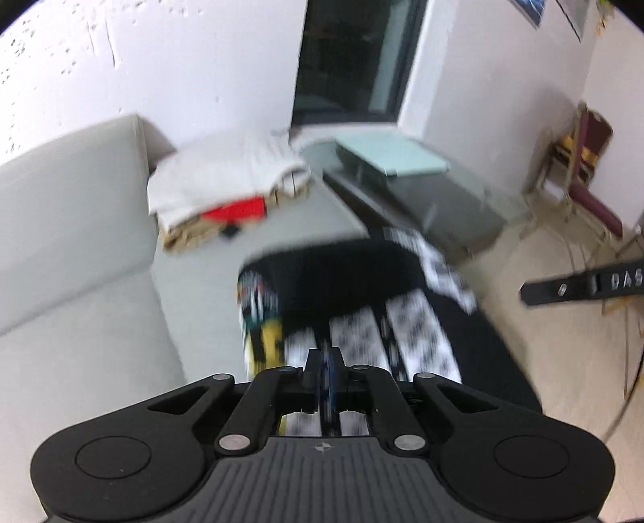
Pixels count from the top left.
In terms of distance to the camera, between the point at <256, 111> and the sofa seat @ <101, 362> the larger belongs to the point at <256, 111>.
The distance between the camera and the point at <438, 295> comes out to 10.0 in.
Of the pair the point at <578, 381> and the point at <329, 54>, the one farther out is the point at <578, 381>.
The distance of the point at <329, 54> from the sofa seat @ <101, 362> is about 30.5 in.
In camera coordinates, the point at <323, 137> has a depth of 27.6 in.
